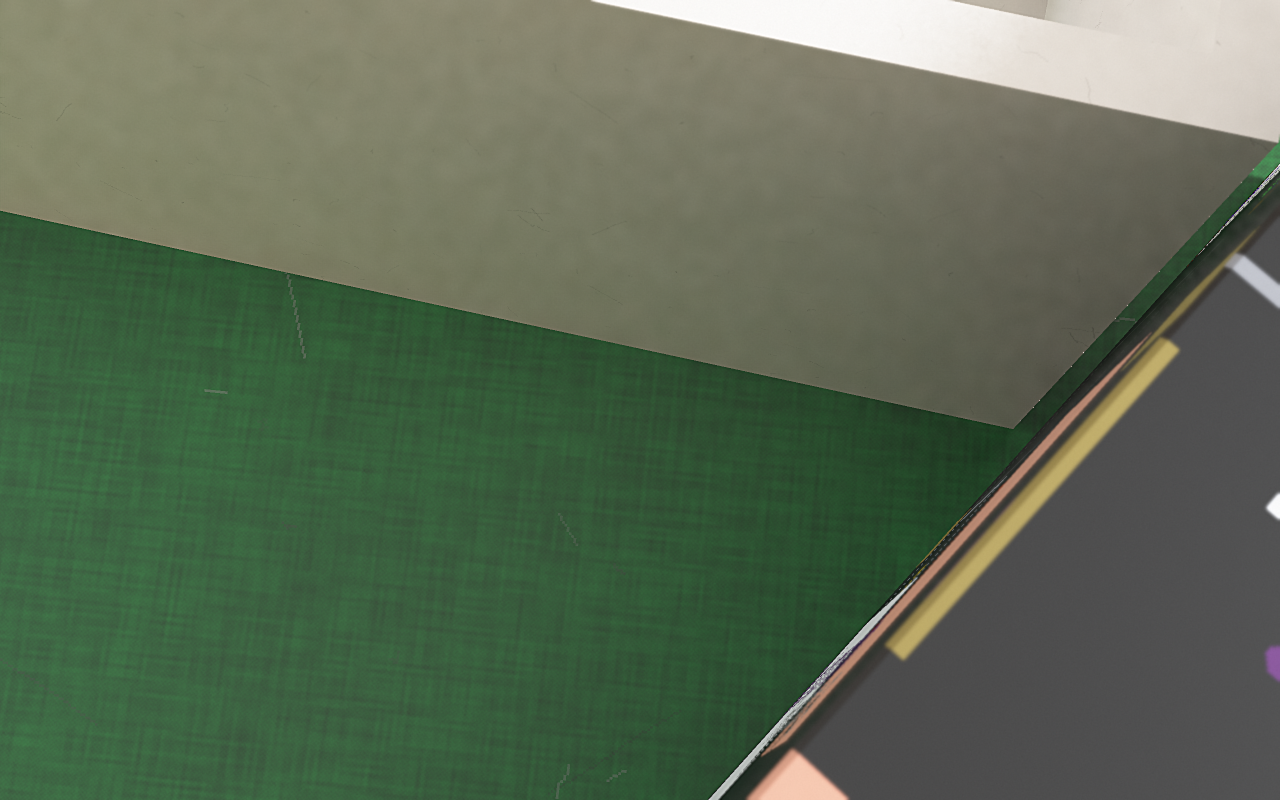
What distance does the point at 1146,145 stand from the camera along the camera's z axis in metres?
0.244

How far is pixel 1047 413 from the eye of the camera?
0.401 meters

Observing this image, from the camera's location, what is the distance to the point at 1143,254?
0.928ft

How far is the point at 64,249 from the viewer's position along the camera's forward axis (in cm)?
40.9

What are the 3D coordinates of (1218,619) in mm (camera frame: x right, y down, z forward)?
(58, 22, 191)

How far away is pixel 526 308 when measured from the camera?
39.3 cm

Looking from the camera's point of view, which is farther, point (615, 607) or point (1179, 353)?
point (615, 607)

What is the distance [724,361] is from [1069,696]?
8.43 inches

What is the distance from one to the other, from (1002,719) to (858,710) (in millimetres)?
14

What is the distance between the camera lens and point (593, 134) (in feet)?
0.936

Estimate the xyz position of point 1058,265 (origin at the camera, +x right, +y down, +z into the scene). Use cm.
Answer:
(6.5, -2.1, 29.6)

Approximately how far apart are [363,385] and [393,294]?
0.021m

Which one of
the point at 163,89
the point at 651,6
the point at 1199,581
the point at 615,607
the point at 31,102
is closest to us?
the point at 1199,581

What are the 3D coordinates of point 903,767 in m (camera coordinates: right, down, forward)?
(0.026, 0.036, 0.188)

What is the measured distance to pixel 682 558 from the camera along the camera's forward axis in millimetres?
394

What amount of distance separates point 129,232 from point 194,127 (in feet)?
0.285

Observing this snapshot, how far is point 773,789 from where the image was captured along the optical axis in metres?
0.188

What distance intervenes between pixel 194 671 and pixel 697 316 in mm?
126

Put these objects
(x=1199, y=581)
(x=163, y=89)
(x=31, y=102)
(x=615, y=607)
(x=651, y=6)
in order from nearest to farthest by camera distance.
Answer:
1. (x=1199, y=581)
2. (x=651, y=6)
3. (x=163, y=89)
4. (x=31, y=102)
5. (x=615, y=607)

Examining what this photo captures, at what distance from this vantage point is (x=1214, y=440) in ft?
0.642

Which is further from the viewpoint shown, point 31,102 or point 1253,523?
point 31,102

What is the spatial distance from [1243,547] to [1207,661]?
0.012 m
